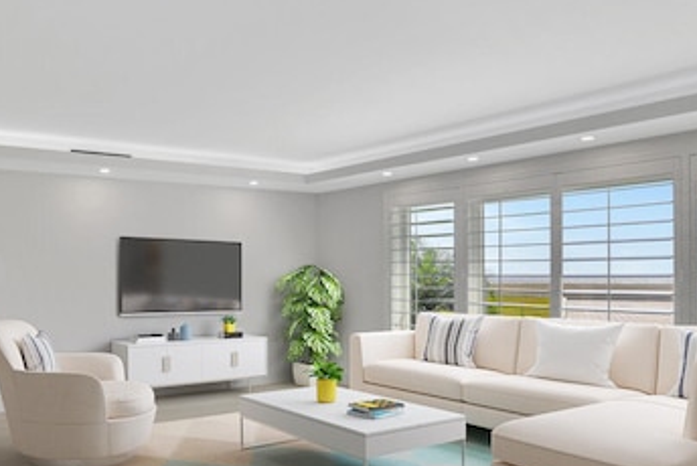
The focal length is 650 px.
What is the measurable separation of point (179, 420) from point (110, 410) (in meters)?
1.51

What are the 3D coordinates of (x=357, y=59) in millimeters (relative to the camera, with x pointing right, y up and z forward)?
(26, 1012, 3969)

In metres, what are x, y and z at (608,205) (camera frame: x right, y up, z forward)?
(1.98, 0.19, 5.57)

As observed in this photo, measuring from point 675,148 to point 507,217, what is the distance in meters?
1.44

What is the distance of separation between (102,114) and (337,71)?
1946 mm

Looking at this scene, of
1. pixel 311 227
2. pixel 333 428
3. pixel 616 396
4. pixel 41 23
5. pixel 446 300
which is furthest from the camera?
pixel 311 227

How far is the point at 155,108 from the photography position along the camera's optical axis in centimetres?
478

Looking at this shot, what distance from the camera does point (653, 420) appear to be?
3715 mm

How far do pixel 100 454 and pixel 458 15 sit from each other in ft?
10.4

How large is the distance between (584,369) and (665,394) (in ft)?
1.64

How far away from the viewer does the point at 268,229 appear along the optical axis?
761 cm

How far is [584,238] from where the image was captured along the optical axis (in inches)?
223

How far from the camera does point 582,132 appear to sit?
509cm

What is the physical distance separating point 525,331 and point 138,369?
3.50 meters

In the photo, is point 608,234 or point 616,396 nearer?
point 616,396

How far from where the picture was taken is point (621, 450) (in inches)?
124

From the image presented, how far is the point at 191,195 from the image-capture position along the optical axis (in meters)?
6.95

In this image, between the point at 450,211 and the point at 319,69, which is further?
the point at 450,211

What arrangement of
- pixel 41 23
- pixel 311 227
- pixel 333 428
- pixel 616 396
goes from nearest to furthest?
pixel 41 23 < pixel 333 428 < pixel 616 396 < pixel 311 227

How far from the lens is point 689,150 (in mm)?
5129

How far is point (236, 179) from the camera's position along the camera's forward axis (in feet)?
22.6

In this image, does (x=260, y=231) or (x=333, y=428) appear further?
(x=260, y=231)

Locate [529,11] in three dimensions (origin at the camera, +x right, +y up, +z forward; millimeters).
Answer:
(832, 1052, 3396)
